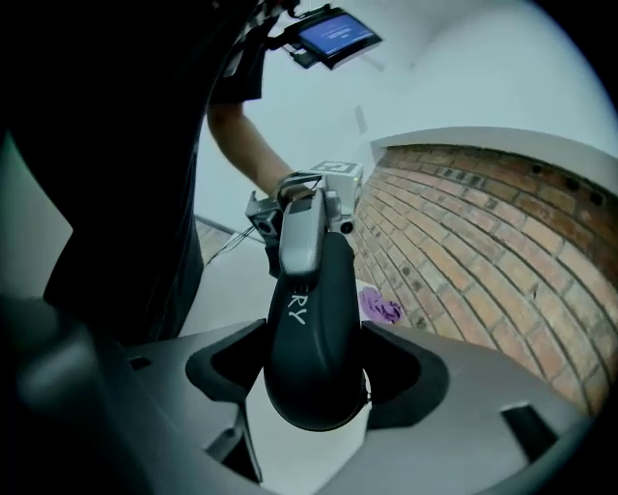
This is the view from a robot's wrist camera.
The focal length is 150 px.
The range from the camera to the spot at (280, 154) is 114.5 centimeters.
Of the two, the spot at (234, 289) and the spot at (358, 165), the farther is the spot at (234, 289).
Depth-wise, the spot at (332, 187) exceeds the spot at (301, 330) by 7.4 centimeters.
